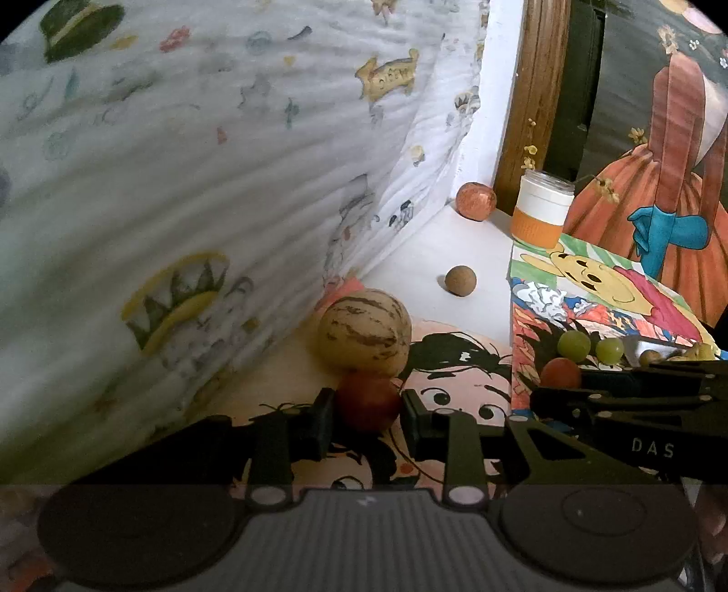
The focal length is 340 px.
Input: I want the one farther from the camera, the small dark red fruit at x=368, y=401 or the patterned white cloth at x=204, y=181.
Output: The farther one is the small dark red fruit.
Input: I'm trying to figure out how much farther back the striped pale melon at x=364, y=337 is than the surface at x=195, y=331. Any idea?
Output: I'd say 72 millimetres.
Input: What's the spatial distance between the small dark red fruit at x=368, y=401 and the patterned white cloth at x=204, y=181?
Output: It's about 110 millimetres.
